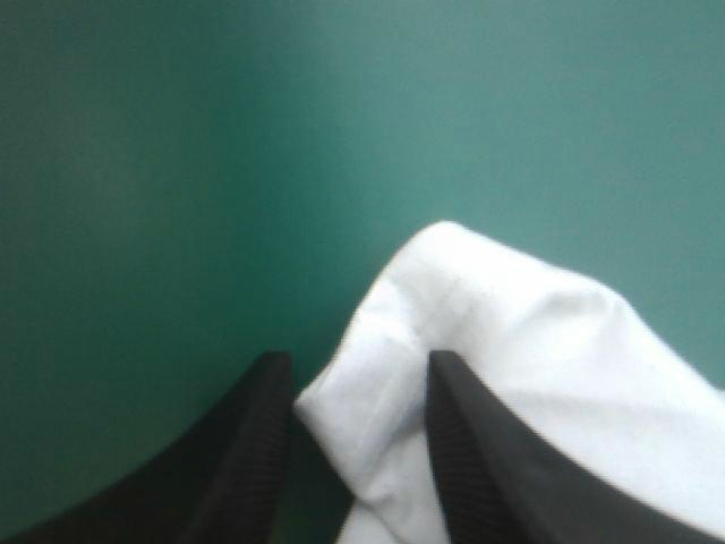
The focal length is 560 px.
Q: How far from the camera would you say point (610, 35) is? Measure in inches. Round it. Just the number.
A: 5
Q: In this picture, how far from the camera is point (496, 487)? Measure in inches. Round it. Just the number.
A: 3
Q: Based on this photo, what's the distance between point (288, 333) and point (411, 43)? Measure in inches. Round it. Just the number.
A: 3
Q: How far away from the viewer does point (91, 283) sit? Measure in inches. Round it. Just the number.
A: 5
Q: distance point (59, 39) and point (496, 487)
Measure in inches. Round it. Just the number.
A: 6
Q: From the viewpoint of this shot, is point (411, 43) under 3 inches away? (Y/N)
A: N
